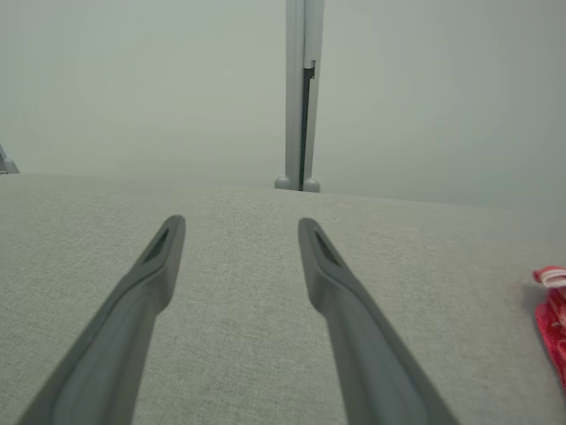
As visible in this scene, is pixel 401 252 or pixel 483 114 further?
pixel 483 114

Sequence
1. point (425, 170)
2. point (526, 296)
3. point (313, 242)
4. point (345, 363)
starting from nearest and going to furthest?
1. point (345, 363)
2. point (313, 242)
3. point (526, 296)
4. point (425, 170)

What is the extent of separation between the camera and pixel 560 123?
0.552 m

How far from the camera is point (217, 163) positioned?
0.731 meters

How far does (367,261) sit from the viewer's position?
0.948 ft

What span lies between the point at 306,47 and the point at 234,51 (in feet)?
0.481

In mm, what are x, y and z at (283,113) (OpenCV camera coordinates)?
(1, -219, 634)

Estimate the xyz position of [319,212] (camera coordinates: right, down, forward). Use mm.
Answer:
(45, 0, 371)

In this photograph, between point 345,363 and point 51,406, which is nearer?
point 51,406

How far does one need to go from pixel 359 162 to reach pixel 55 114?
0.844 m

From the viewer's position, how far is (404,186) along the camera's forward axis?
67.6 cm

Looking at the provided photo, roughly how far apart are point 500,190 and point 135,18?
0.852m

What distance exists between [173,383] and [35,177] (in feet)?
1.705

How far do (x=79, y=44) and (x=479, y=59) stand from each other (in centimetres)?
84.6

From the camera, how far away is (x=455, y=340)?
0.221 meters

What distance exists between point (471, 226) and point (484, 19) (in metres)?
0.376

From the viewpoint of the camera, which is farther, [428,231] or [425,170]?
[425,170]

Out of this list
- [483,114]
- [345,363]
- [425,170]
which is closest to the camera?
[345,363]

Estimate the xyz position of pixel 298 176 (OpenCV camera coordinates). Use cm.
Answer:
(3.5, -8.9, 71.7)

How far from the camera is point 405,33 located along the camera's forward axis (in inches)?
20.53

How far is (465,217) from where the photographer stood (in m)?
0.374

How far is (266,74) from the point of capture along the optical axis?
596 mm

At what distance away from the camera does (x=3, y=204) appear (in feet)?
1.244
